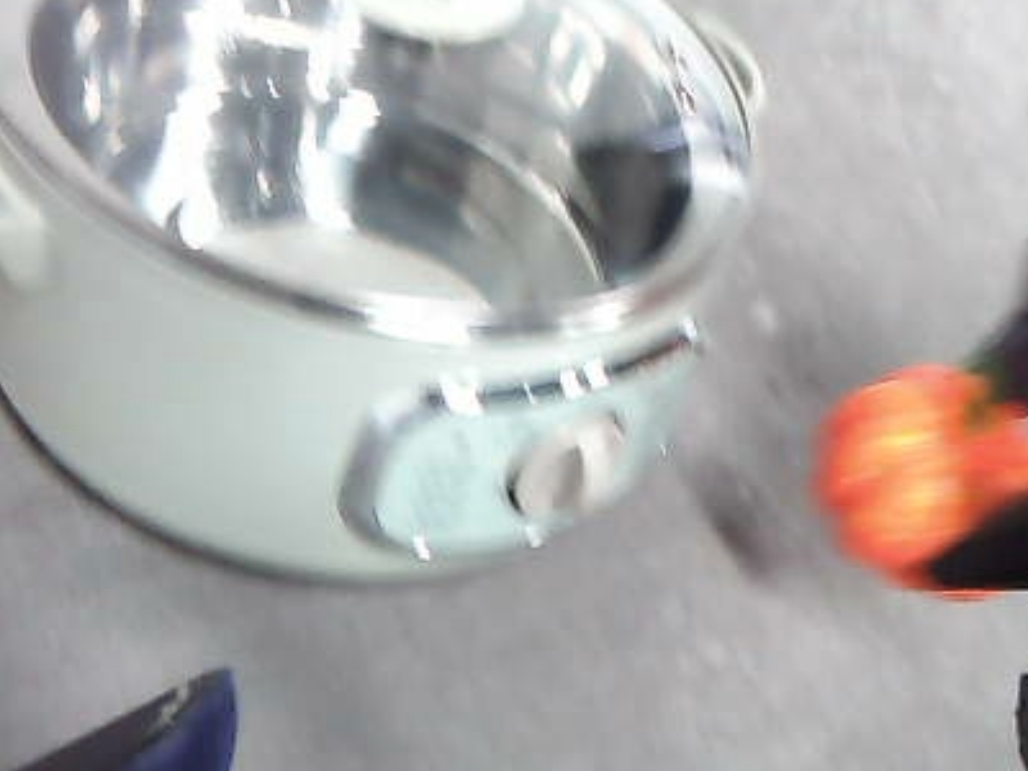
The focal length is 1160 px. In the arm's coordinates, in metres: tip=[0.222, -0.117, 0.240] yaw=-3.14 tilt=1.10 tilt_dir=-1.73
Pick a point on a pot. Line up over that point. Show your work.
Pot: pixel (343, 219)
Spot straight below the gripper: below the image
Gap right in the image ≈ -0.062 m
Gap up in the image ≈ 0.342 m
Image right, in the arm's axes = (cos(yaw), sin(yaw)) = (cos(-3.14), sin(-3.14)) = (-1.000, -0.002)
Image up, in the arm's axes = (-sin(yaw), cos(yaw)) = (0.002, -1.000)
Move = gap right × image right + gap up × image up = -0.062 × (-1.000, -0.002) + 0.342 × (0.002, -1.000) = (0.063, -0.342) m
Target = tip + move = (0.222, -0.117) + (0.063, -0.342) = (0.285, -0.459) m
Distance to move = √(0.063² + (-0.342)²) = 0.348 m
Lined up before moving (within 0.02 m)? 0.348 ≥ 0.02, so no
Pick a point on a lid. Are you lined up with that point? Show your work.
Lid: pixel (469, 129)
Spot straight below the gripper: below the image
Gap right in the image ≈ -0.019 m
Gap up in the image ≈ 0.350 m
Image right, in the arm's axes = (cos(yaw), sin(yaw)) = (cos(-3.14), sin(-3.14)) = (-1.000, -0.002)
Image up, in the arm's axes = (-sin(yaw), cos(yaw)) = (0.002, -1.000)
Move = gap right × image right + gap up × image up = -0.019 × (-1.000, -0.002) + 0.350 × (0.002, -1.000) = (0.020, -0.350) m
Target = tip + move = (0.222, -0.117) + (0.020, -0.350) = (0.242, -0.467) m
Distance to move = √(0.020² + (-0.350)²) = 0.351 m
Lined up (within 0.02 m)? 0.351 ≥ 0.02, so no
